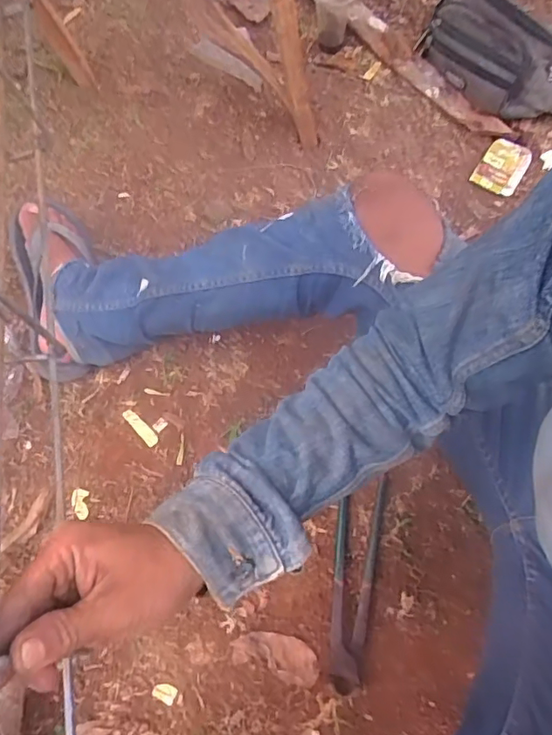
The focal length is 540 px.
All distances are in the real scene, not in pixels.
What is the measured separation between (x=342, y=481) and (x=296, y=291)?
11.19 inches

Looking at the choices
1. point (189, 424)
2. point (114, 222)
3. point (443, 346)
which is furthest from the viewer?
point (114, 222)

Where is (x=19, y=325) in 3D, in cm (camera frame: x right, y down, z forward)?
(-34.7, -5.7, 73.4)

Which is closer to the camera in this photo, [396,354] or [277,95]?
[396,354]

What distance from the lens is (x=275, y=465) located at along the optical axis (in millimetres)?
345

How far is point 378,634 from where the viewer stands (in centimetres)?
60.4

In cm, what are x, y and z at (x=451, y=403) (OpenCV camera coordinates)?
(11.6, 2.4, 35.7)

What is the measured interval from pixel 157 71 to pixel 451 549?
0.88 metres

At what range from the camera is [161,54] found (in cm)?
94.2

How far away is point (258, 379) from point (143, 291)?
19.3 cm

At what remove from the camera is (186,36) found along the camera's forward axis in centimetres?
94.1

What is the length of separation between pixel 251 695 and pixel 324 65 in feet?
3.12

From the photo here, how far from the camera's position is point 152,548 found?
295 mm

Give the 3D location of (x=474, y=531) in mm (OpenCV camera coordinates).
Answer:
(240, 198, 655)

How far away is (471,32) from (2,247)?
0.77 meters

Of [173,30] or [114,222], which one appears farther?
[173,30]

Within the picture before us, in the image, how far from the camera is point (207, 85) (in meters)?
0.93

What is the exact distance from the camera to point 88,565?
286 mm

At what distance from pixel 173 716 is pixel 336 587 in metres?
0.22

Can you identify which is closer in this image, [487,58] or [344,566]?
[344,566]

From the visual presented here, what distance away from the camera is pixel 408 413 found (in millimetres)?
378

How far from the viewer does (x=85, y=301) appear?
635 millimetres

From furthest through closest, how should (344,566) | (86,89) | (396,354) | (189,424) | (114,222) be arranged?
1. (86,89)
2. (114,222)
3. (189,424)
4. (344,566)
5. (396,354)
